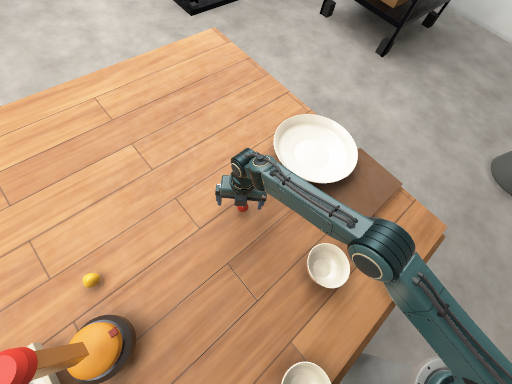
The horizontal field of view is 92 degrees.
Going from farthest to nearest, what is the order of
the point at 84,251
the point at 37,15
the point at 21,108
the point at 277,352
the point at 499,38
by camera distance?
the point at 499,38
the point at 37,15
the point at 21,108
the point at 84,251
the point at 277,352

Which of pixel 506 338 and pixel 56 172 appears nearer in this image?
pixel 56 172

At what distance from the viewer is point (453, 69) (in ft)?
8.654

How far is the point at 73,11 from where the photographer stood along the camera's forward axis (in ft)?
7.590

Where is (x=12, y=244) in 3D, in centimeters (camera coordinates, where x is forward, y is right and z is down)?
(65.4, -64.8, 14.0)

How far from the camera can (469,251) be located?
66.27 inches

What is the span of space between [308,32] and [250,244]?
8.903 feet

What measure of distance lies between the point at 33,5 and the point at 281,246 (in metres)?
3.254

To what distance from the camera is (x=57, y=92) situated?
89.7 cm

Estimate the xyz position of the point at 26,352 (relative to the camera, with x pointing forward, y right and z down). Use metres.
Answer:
(0.315, -0.294, 0.206)

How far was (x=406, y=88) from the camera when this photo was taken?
94.33 inches

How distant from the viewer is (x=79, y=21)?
88.99 inches

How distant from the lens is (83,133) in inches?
32.78

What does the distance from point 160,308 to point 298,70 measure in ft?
7.609

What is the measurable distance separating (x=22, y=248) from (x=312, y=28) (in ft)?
9.990

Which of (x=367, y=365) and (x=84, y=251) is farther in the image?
(x=367, y=365)

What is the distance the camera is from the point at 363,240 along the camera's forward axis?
0.352 meters

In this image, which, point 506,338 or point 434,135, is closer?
point 506,338

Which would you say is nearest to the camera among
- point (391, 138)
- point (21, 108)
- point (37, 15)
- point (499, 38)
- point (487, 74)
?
point (21, 108)

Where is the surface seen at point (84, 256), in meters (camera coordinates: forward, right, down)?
(0.662, -0.462, 0.174)

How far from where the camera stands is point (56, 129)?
827 millimetres

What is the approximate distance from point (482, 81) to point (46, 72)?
13.505 feet

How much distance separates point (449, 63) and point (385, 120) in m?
1.346
